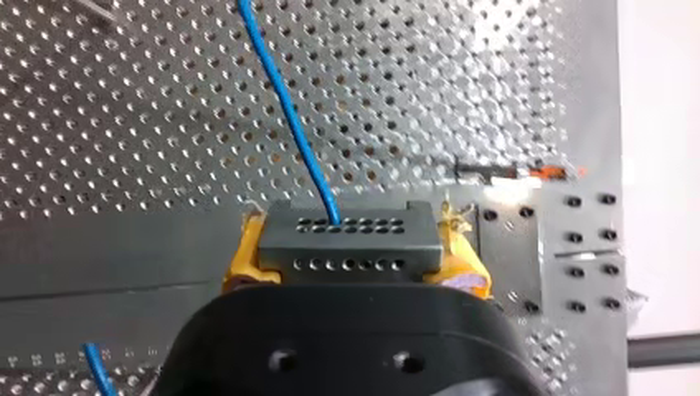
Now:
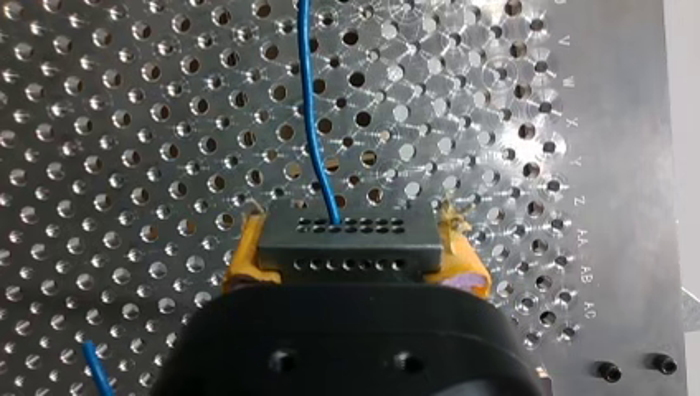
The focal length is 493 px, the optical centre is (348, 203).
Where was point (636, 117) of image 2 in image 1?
[600, 38]
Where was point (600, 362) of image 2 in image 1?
[569, 195]
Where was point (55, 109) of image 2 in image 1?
out of view
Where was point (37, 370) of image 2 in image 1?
[202, 171]
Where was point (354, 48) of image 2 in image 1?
out of view
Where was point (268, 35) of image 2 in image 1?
out of view
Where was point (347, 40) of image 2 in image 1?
out of view
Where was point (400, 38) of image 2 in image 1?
out of view
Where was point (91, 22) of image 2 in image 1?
out of view
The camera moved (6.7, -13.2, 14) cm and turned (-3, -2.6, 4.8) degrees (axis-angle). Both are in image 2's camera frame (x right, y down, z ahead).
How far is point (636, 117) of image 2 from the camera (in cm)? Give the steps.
In image 1: (600, 38)
Lens distortion: small
Corrected for the turn = (600, 38) rotated by (3, 2.6, -4.8) degrees = (618, -18)
Disparity in y = -18 - 117 = -135 px
Pixels from centre = -18 - 203 = -221 px
Depth = (focal length * move down - pixels from centre * move ahead) / disparity = (493 * (-13.2) - (-221) * 14) / (-135) = (-6507.6 - (-3094)) / (-135) = -3413.6 / (-135) = 25.3 cm
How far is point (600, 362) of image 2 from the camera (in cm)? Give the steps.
In image 1: (569, 195)
Lens distortion: small
Corrected for the turn = (569, 195) rotated by (3, 2.6, -4.8) degrees = (595, 149)
Disparity in y = 149 - 362 = -213 px
Pixels from centre = 149 - 203 = -54 px
Depth = (focal length * move down - pixels from centre * move ahead) / disparity = (493 * (-13.2) - (-54) * 14) / (-213) = (-6507.6 - (-756)) / (-213) = -5751.6 / (-213) = 27.0 cm
